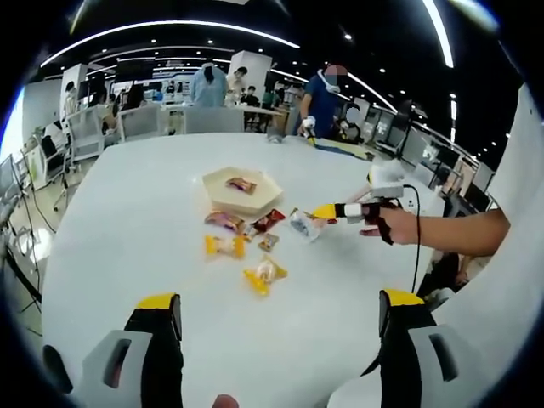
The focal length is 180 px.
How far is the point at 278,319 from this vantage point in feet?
0.75

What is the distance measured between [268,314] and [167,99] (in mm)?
6694

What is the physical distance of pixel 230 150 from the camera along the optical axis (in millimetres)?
766

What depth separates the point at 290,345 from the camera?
0.647ft

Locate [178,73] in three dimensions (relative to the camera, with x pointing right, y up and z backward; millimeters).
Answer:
(-3424, 4793, -4249)

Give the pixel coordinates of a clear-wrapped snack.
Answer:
(302, 223)

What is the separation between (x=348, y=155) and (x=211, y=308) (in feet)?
4.26

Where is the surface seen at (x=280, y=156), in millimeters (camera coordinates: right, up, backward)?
(20, 247, -812)

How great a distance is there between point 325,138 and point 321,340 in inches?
63.98

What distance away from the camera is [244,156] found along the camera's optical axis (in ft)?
2.37

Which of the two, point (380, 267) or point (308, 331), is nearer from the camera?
point (308, 331)

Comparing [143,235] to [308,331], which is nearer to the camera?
[308,331]

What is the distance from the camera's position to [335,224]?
0.46 meters

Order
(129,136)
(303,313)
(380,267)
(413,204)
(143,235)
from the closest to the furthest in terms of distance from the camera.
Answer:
(303,313) < (143,235) < (380,267) < (413,204) < (129,136)

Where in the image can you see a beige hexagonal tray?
(223,198)

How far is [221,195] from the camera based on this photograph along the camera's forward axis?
1.466 feet

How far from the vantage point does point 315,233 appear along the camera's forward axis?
1.298 ft

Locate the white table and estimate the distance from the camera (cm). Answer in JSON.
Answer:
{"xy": [154, 213], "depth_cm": 34.4}

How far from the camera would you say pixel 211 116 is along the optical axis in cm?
100.5

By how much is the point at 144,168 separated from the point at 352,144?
1872 millimetres
